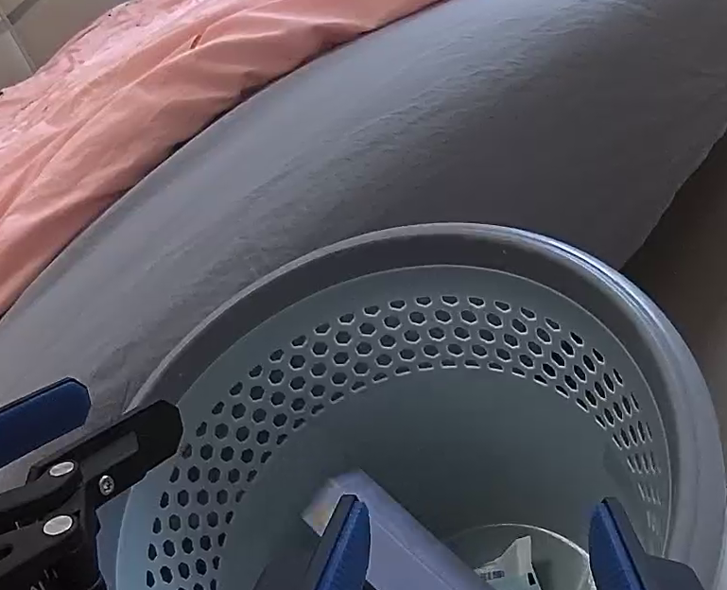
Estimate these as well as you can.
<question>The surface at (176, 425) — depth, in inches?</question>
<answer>6.8</answer>
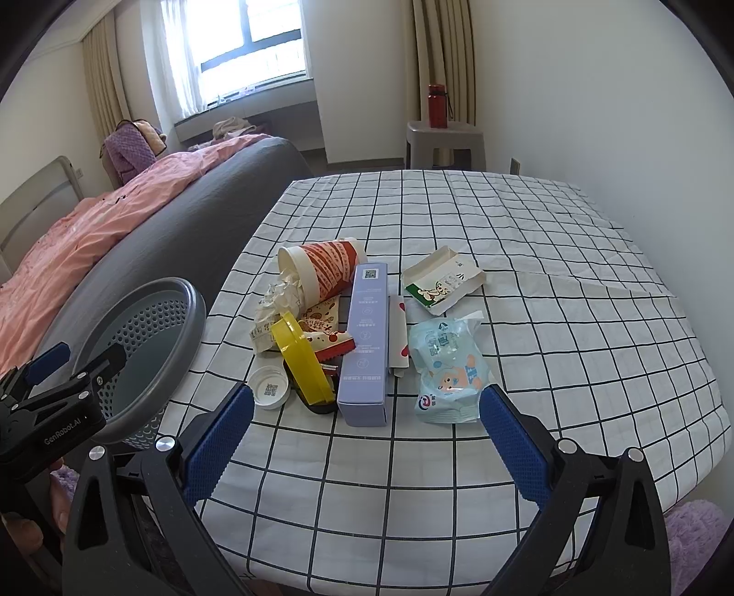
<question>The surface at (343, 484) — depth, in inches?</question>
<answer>6.8</answer>
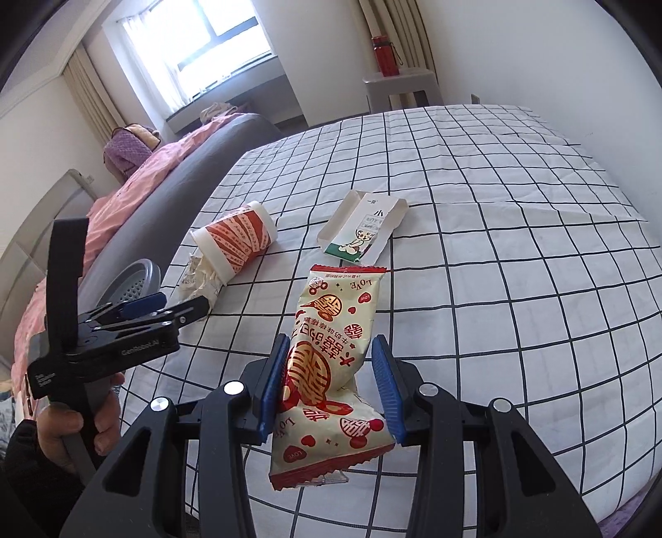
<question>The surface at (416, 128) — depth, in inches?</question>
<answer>15.0</answer>
